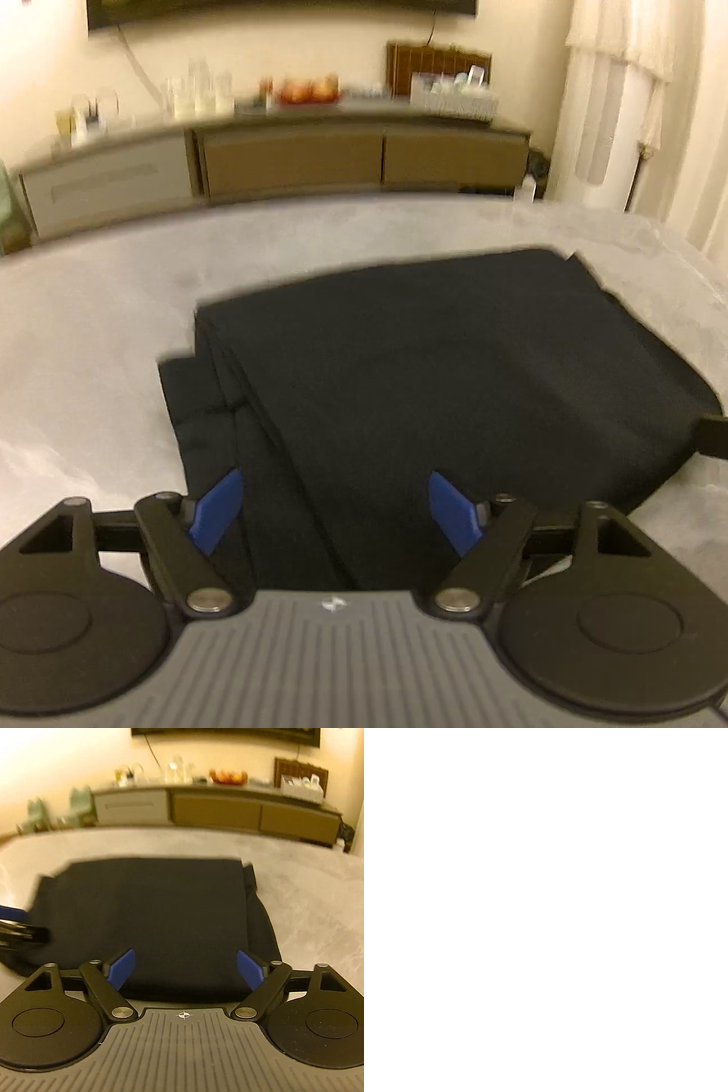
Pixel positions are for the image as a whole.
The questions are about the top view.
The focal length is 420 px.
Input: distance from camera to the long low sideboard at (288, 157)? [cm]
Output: 116.1
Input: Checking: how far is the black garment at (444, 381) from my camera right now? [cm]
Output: 18.1
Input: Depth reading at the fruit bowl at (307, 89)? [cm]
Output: 117.5
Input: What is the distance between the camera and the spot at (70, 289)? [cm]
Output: 25.9
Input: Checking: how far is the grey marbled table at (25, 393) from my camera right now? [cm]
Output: 17.9
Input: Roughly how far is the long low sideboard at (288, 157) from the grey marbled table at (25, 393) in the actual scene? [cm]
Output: 118.1
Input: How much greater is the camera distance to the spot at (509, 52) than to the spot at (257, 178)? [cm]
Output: 21.7
